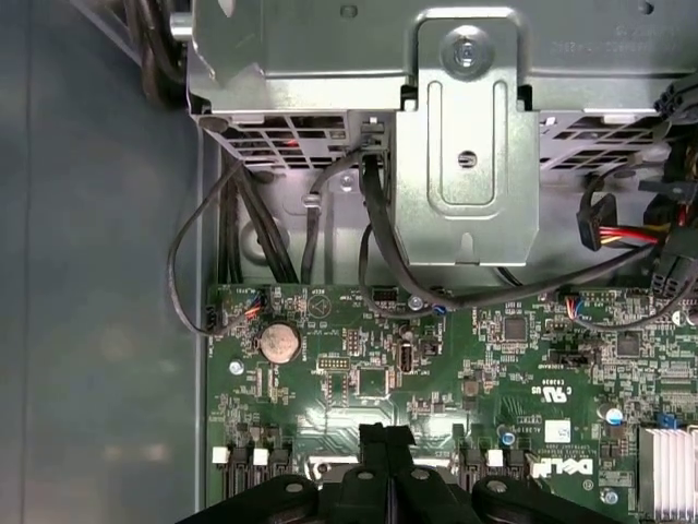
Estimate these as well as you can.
What is the direct line distance between the white logo at (569,468) and the spot at (279,153)?
The 3D distance between the white logo at (569,468) and the spot at (279,153) comes to 218 mm.

Distance between the spot at (12,214) and the green motherboard at (328,361) please
The actual distance between the spot at (12,214) and the green motherboard at (328,361) is close to 154 mm.

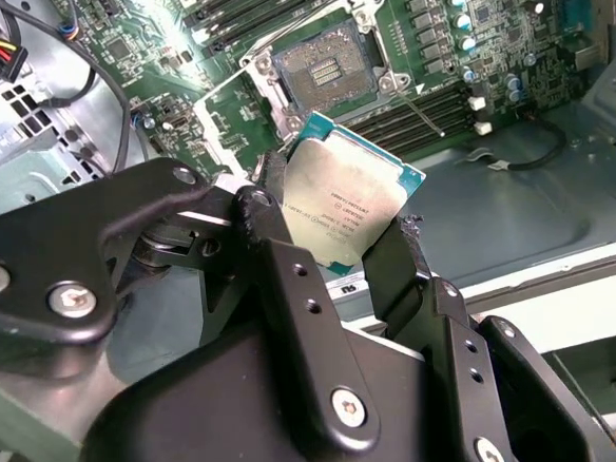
What is the direct line distance between the cpu at (353,204) and the thin locking lever at (431,123)?
The 3D distance between the cpu at (353,204) and the thin locking lever at (431,123) comes to 189 mm.

Distance between the spot at (473,212) and the spot at (300,98) please
The actual distance between the spot at (473,212) and the spot at (300,98) is close to 140 mm.

